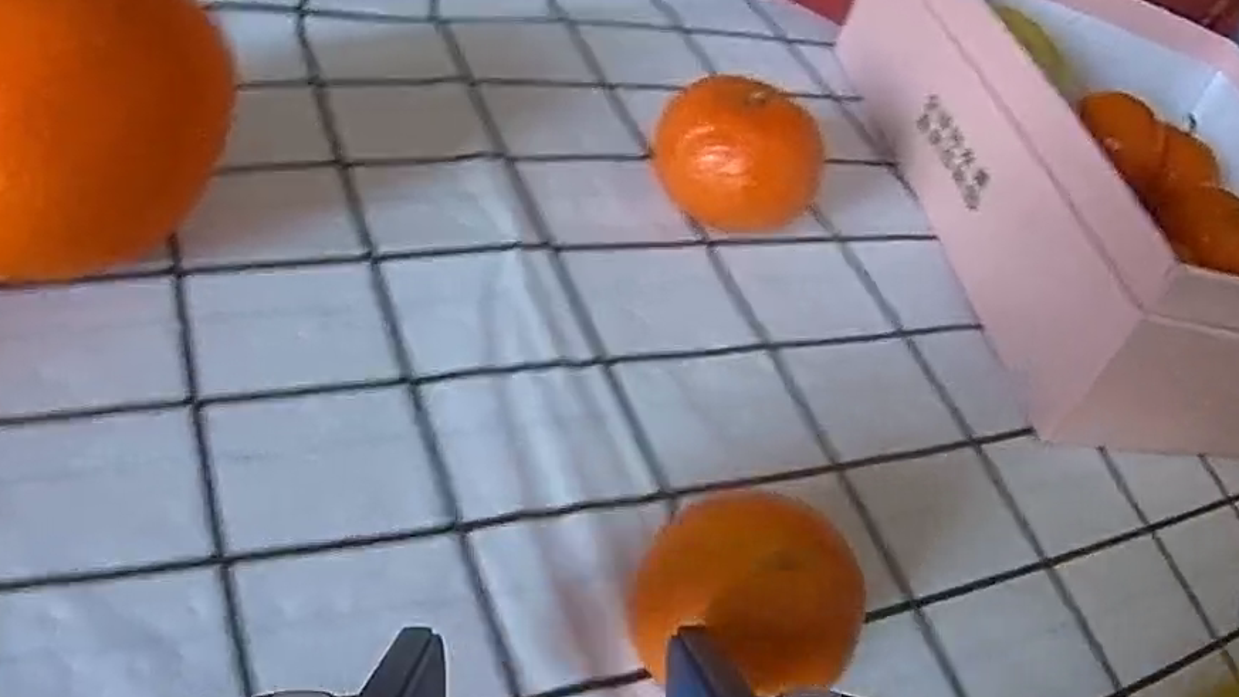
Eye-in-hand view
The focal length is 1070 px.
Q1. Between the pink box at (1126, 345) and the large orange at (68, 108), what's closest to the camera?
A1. The large orange

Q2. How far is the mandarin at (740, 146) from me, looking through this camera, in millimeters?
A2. 270 millimeters

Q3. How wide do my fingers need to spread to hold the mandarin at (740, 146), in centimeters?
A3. 4.6 centimeters

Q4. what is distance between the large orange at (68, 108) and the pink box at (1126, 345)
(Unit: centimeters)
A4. 24.9 centimeters

